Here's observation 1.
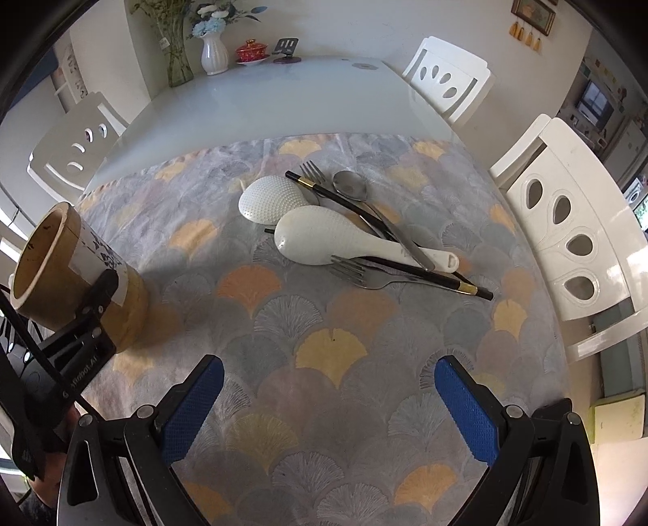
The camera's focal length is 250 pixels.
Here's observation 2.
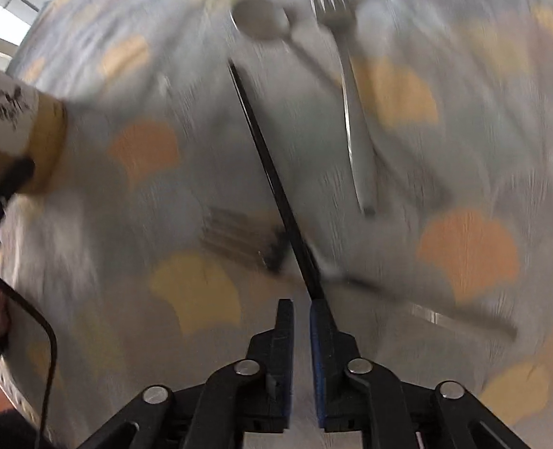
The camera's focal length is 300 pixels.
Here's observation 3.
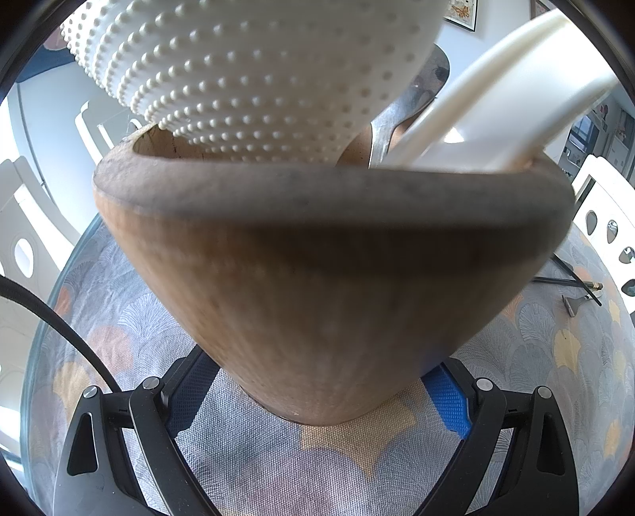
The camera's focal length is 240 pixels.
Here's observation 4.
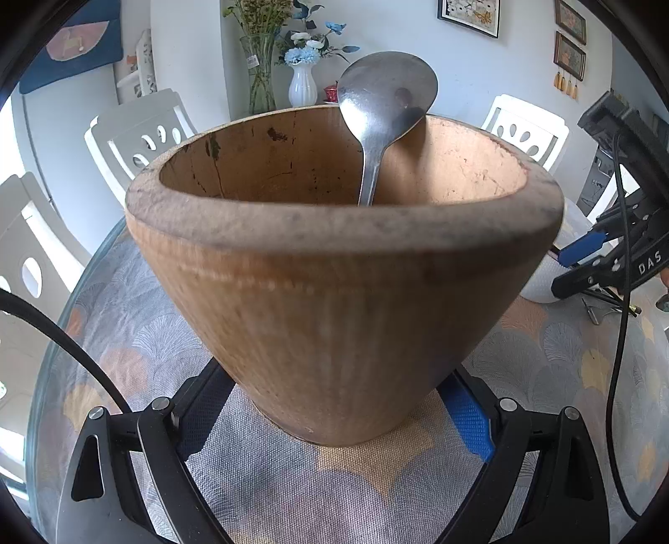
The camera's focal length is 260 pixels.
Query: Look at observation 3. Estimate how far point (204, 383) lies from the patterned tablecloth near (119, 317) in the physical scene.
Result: about 10.4 cm
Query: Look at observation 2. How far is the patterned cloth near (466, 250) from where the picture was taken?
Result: about 12.1 cm
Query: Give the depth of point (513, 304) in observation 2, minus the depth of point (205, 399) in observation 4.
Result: 3.6 cm
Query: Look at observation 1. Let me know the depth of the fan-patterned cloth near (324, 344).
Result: about 20.2 cm
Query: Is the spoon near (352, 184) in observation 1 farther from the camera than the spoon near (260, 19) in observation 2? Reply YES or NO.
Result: YES
